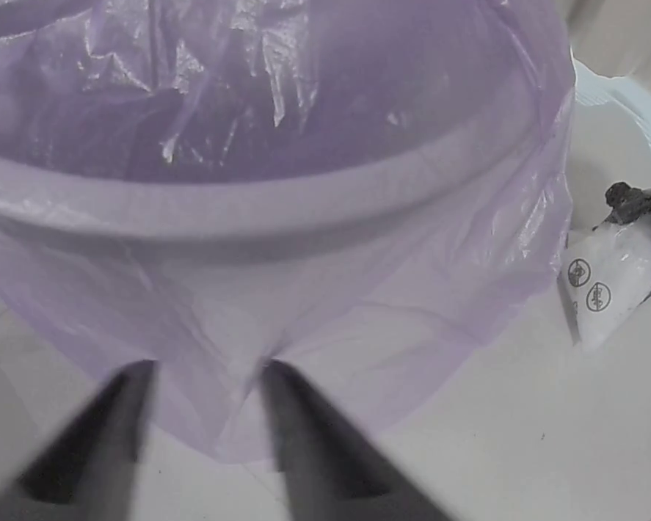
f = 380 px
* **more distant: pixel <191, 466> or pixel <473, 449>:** pixel <473, 449>
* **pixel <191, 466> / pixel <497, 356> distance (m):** 0.25
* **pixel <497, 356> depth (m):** 0.32
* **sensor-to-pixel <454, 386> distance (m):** 0.31
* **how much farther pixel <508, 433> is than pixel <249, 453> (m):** 0.05
